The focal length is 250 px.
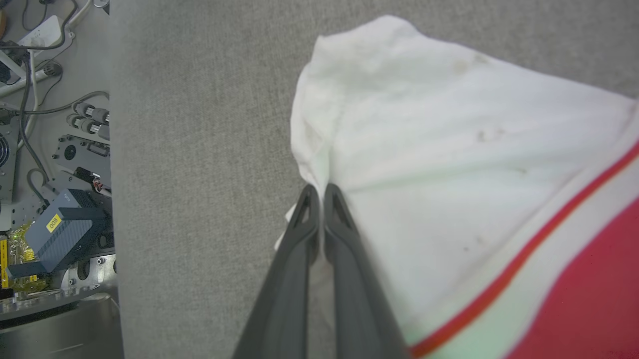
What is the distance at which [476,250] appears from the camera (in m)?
0.087

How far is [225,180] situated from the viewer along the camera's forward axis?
0.117 metres

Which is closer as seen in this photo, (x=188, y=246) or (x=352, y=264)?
(x=352, y=264)

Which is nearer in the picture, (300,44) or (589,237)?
(589,237)

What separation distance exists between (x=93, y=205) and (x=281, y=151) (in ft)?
1.484

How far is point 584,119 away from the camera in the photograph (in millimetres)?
86

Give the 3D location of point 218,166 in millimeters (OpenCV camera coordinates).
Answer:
(-48, -5, 118)

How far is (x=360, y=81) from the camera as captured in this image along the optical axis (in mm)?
102

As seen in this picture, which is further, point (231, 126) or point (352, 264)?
point (231, 126)

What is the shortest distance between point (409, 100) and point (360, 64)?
25mm

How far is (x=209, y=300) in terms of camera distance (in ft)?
0.372

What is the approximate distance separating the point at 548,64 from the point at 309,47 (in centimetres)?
10.2

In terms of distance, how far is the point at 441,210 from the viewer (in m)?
0.092

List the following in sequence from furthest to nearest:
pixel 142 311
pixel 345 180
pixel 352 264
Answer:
pixel 142 311, pixel 345 180, pixel 352 264

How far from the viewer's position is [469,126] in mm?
93

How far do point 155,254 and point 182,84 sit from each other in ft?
0.299

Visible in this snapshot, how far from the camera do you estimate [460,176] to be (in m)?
0.092

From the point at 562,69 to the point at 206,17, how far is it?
0.560 ft

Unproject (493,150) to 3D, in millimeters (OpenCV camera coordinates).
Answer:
(66, -10, 90)

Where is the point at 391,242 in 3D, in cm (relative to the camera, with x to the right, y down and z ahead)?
(2.8, 2.5, 9.2)

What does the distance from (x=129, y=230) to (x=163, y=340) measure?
61 mm

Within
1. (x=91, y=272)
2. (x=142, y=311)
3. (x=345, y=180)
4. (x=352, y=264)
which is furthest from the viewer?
(x=91, y=272)

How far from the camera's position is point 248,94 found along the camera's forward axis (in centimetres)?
11.8
